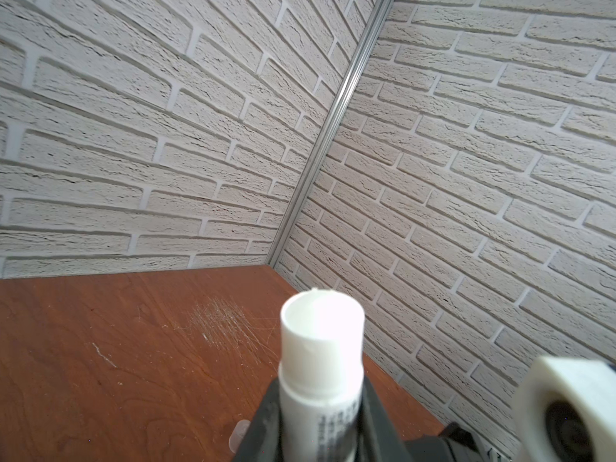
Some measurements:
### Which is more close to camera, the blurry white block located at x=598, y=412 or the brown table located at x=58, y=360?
The blurry white block sits closer.

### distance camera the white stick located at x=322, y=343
I'd estimate 65 mm.

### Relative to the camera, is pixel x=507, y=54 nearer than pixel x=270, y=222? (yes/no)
Yes.

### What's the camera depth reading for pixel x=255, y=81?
The depth is 579 mm.

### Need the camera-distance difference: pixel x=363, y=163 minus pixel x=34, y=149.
That's about 347 mm.

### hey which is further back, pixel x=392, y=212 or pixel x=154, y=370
Pixel x=392, y=212, it's more distant.

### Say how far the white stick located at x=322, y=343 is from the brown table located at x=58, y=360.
Best guess: 433 mm.

